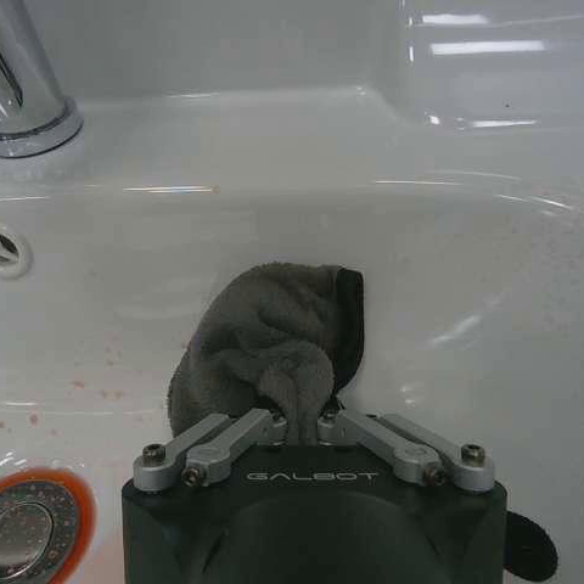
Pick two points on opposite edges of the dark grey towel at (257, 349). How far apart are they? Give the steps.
Actual size ≈ 7.6 cm
Edge pixels: (189, 344), (360, 358)
Size in the image = √((360 − 189)² + (358 − 344)²) = 172 px
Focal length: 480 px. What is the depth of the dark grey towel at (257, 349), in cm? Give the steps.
Distance = focal length × actual size ÷ size in the image = 480 × 7.6 ÷ 172 = 21.2 cm
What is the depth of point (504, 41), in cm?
20.6
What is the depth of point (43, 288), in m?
0.217
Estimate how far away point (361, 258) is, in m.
0.195
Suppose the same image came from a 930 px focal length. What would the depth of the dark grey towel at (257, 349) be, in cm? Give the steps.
Distance = focal length × actual size ÷ size in the image = 930 × 7.6 ÷ 172 = 41.1 cm
